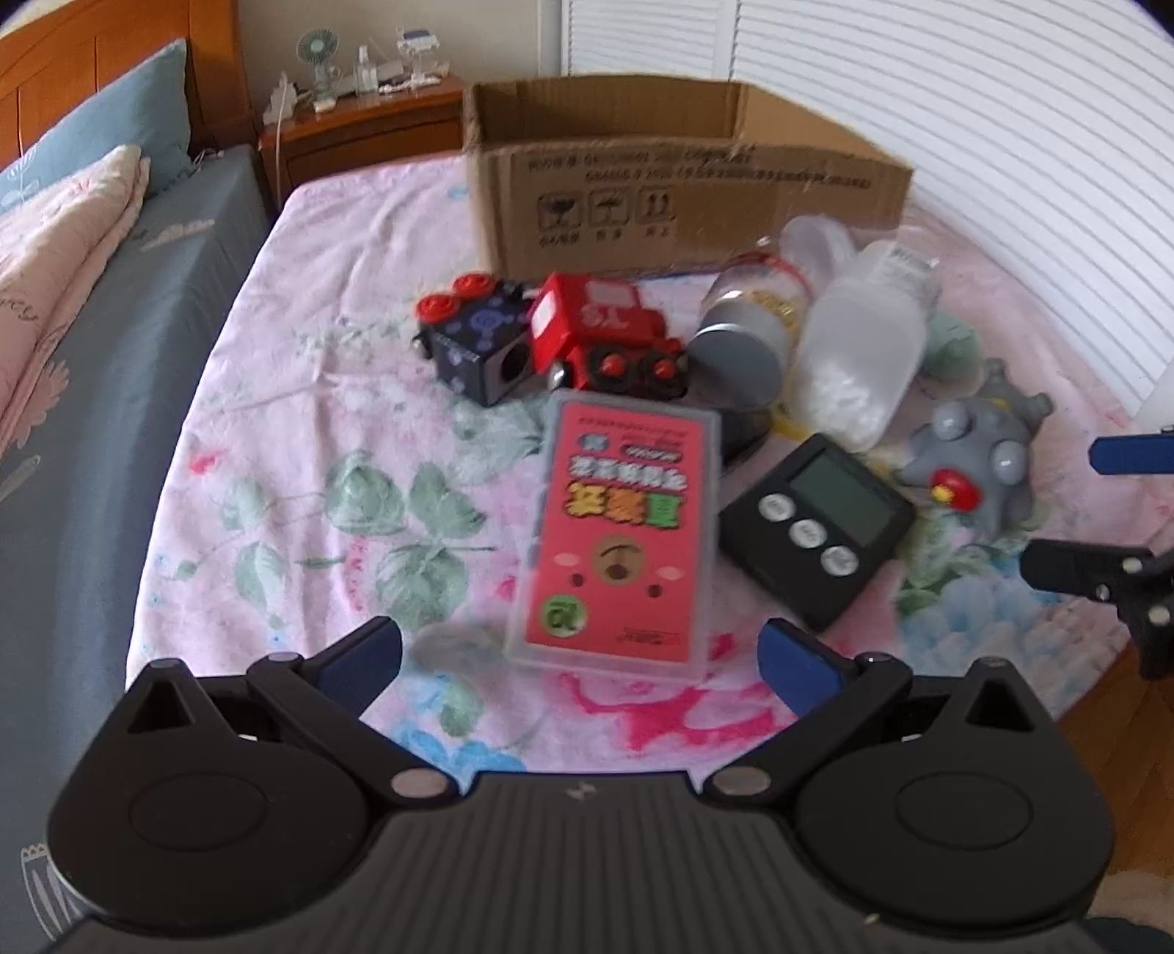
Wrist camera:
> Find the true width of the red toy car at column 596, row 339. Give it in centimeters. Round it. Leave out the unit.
6
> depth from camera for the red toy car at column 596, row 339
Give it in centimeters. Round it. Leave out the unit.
18
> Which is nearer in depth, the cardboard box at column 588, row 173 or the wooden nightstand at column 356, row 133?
cardboard box
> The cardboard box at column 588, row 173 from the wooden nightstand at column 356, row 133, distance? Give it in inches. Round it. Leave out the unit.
38
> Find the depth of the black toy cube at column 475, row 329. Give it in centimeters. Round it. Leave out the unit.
20
